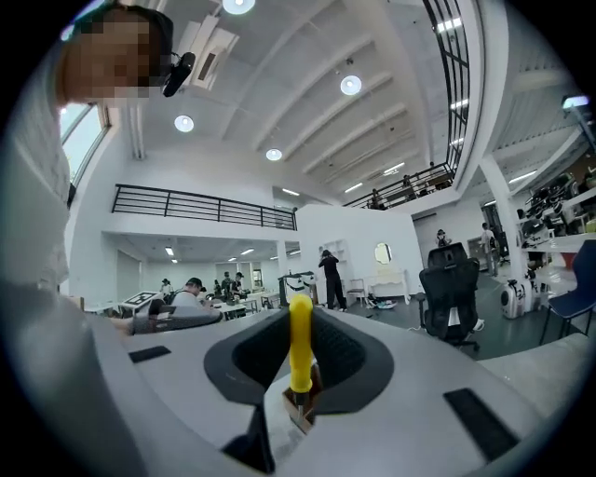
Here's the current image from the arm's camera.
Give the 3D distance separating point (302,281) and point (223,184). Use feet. about 14.1 ft
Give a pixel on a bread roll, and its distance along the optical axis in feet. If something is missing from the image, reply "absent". absent
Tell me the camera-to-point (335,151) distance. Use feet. about 18.2 ft
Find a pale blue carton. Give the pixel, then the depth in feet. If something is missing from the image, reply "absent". absent
